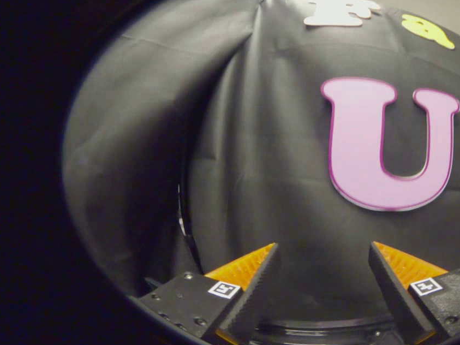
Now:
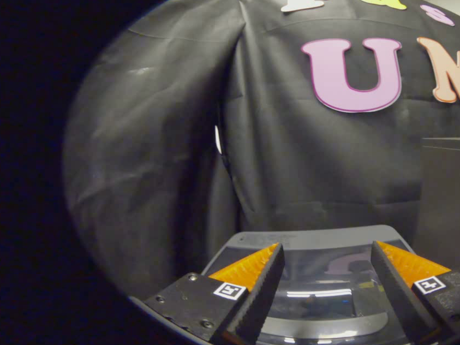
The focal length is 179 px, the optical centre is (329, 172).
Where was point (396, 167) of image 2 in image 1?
hidden
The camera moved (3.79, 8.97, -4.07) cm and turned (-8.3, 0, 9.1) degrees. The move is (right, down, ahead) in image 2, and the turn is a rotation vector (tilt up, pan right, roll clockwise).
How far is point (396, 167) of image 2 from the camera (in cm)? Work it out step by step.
Match in image 1: hidden, so can't triangulate
Depth by eye ≈ 37.5 cm
